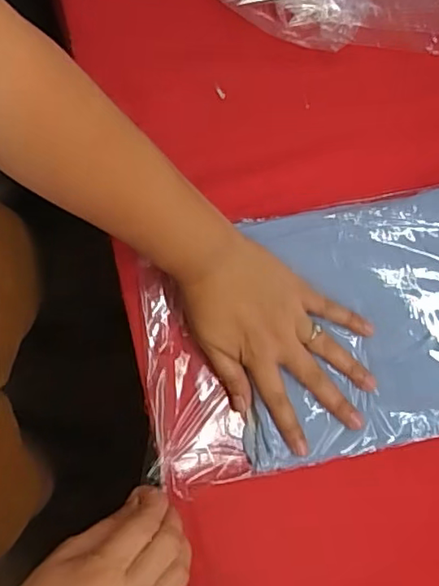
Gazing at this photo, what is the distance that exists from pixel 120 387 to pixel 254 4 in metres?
1.026

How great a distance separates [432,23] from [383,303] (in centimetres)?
30.0

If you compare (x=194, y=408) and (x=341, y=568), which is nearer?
(x=194, y=408)

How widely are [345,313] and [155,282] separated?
0.170 metres

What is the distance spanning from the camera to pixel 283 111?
1.701 ft

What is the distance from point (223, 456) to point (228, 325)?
11.5 cm

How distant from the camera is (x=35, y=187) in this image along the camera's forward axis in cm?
34.9

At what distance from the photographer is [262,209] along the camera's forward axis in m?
0.514

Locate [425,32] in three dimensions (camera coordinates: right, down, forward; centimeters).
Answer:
(21.2, -26.6, 52.8)

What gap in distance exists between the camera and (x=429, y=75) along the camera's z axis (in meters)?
0.524

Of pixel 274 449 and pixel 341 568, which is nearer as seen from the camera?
pixel 274 449

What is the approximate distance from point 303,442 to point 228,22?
395mm

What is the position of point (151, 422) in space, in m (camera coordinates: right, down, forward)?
(-0.056, 0.104, 0.492)

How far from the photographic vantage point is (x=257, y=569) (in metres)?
0.567

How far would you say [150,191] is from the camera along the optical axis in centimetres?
36.5

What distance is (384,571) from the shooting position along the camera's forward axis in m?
0.580

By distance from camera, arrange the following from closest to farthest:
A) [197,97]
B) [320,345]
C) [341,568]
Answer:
[320,345] → [197,97] → [341,568]

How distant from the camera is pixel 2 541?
29.11 inches

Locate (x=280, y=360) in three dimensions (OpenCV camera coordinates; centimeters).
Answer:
(5.1, 5.2, 47.3)

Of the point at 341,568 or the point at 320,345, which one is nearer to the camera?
the point at 320,345

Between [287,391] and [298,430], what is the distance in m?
0.032

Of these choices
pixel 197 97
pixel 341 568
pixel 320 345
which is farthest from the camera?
pixel 341 568

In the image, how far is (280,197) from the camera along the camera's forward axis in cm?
51.4
